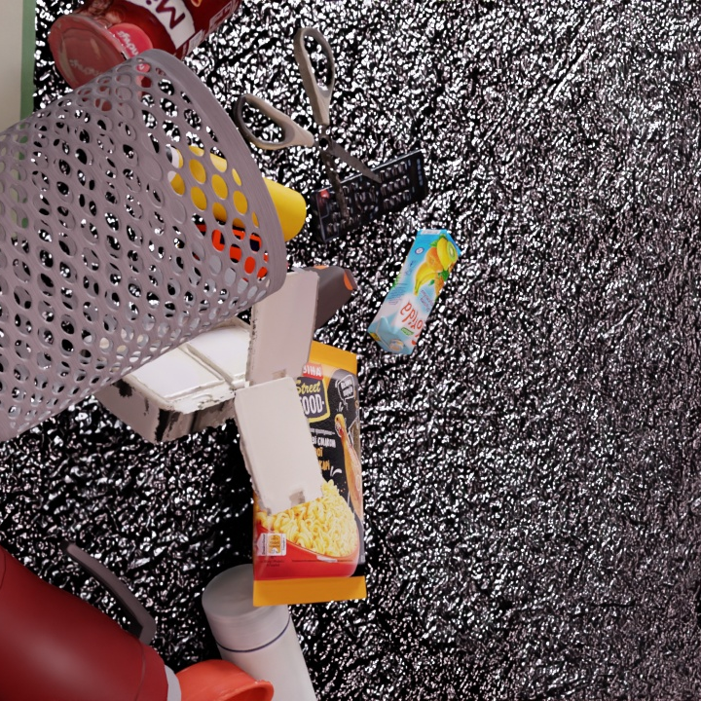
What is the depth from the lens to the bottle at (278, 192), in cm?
67.0
